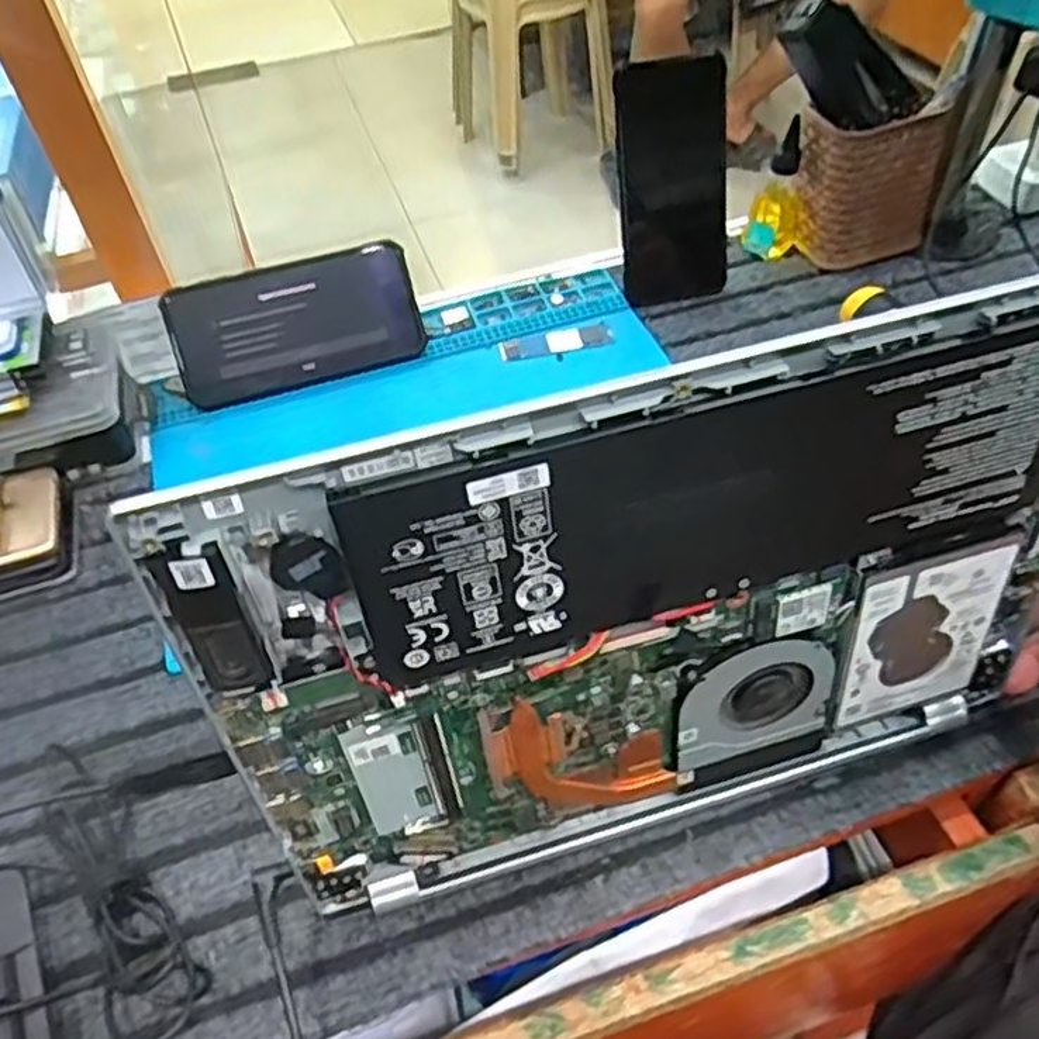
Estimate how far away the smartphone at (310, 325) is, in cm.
58.9
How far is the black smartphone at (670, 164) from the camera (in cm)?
60.1
